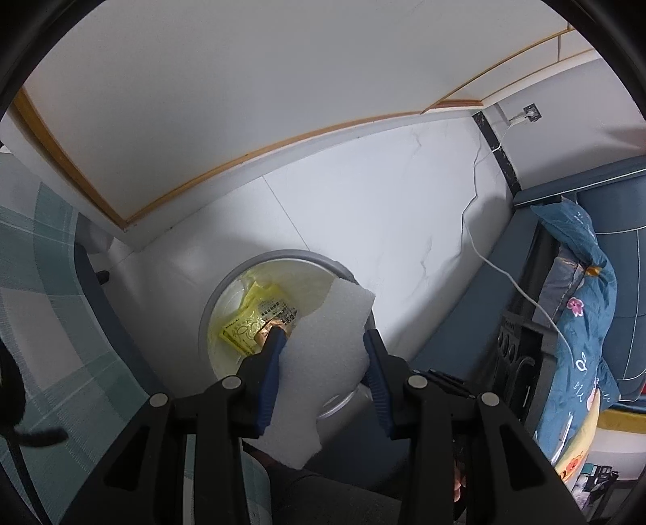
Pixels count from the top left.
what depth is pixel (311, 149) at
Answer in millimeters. It's about 521 millimeters away.
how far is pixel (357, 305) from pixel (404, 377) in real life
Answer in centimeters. Estimated: 3.8 centimeters.
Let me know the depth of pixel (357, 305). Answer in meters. Roughly 0.103 meters from the viewpoint.
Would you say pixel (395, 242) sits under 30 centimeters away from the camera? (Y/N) N
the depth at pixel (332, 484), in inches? It's roughly 8.5 inches from the lens.
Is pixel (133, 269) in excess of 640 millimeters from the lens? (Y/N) N
